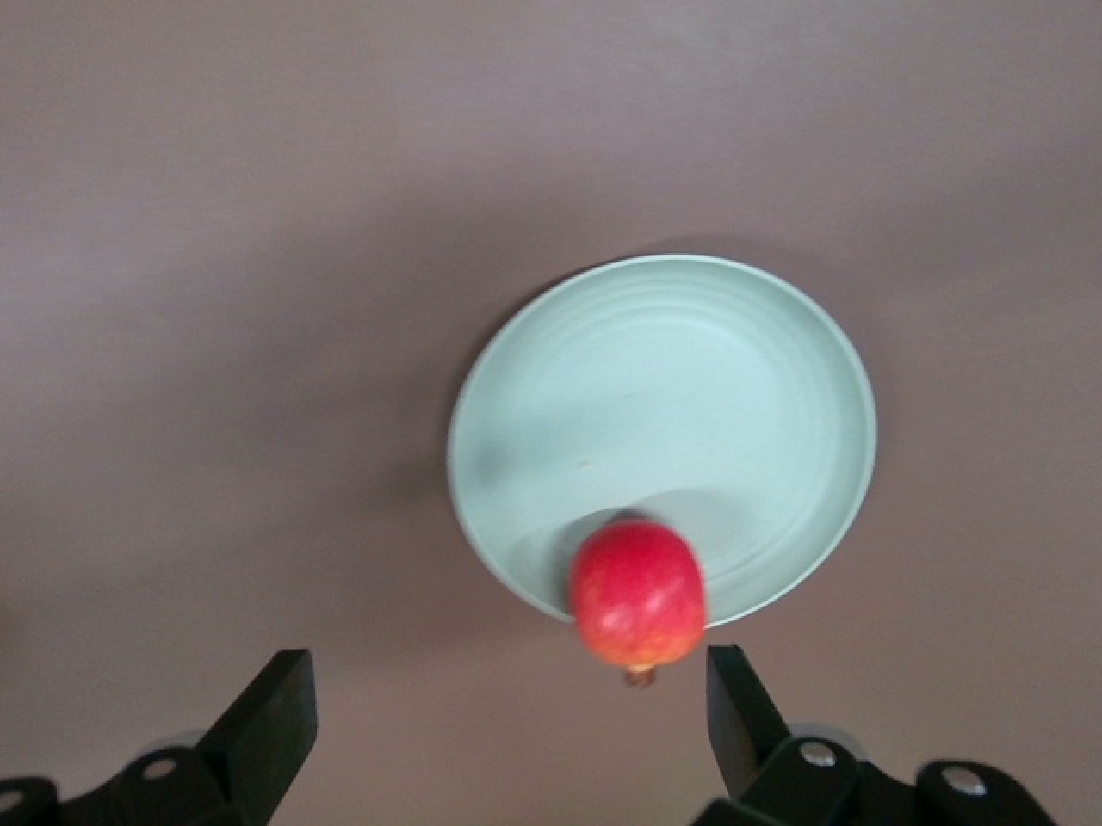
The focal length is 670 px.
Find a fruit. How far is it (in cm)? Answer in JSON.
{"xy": [637, 584], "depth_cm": 34.9}
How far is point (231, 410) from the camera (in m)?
0.375
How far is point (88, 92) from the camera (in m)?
0.313
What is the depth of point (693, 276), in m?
0.337
